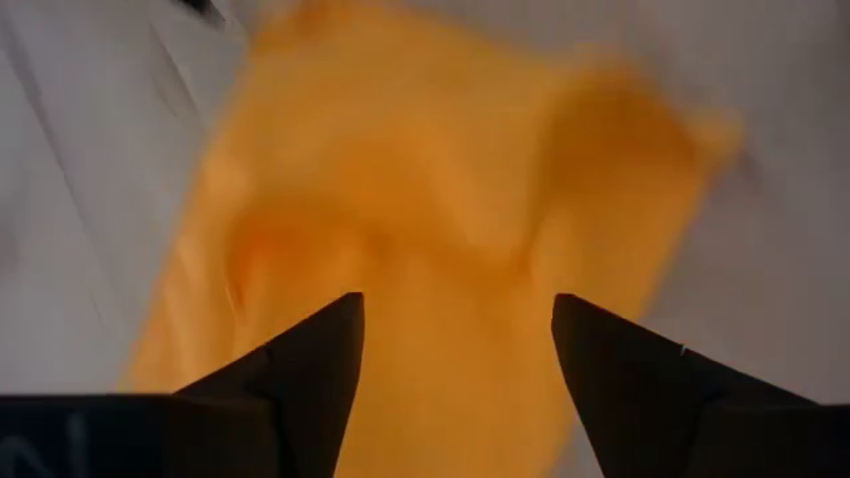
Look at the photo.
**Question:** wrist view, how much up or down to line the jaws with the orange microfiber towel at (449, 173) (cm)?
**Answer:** Up: 2.2 cm

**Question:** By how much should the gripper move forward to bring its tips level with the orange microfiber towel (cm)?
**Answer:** Approx. 7.8 cm

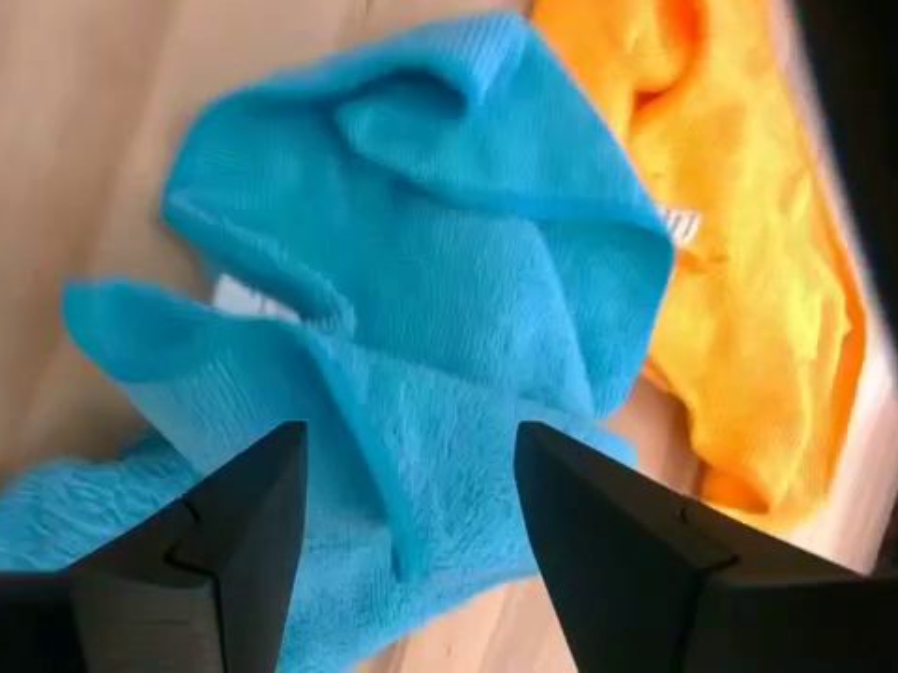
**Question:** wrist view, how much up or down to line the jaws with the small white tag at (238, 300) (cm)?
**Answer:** Up: 0.7 cm

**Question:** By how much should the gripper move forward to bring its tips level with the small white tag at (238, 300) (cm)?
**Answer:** Approx. 6.4 cm

